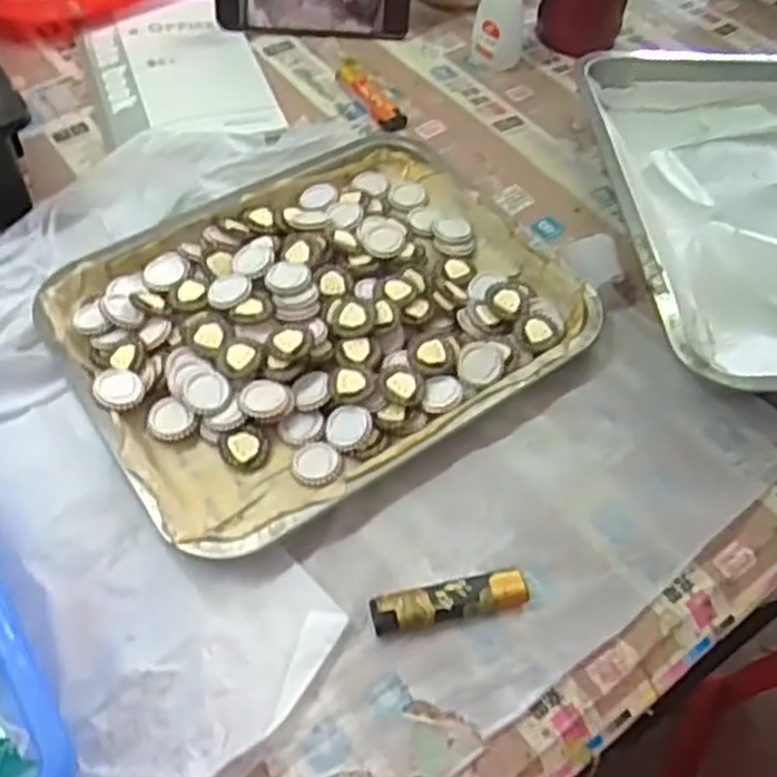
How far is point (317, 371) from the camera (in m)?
0.499
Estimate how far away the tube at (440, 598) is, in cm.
41.2
